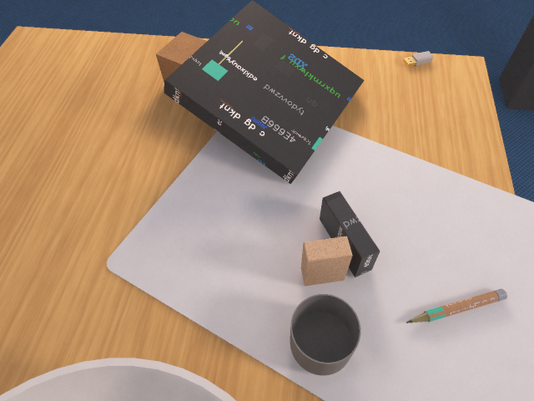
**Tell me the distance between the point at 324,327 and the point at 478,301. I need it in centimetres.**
13.4

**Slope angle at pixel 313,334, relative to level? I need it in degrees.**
0

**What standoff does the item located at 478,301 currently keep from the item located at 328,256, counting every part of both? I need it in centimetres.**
6.2

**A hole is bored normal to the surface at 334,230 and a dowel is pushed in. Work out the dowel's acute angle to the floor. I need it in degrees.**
0

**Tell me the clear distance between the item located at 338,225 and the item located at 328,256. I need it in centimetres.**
0.5

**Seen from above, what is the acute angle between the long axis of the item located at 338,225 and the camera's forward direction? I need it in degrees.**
21

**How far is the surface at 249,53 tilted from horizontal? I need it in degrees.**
20

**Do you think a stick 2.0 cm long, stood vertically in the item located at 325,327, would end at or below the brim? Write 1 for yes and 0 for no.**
1

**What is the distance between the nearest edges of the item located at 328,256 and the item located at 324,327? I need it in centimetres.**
2.4

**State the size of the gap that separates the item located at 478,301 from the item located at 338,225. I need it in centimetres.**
5.4

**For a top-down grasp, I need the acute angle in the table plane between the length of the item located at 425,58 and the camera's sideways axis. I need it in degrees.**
17

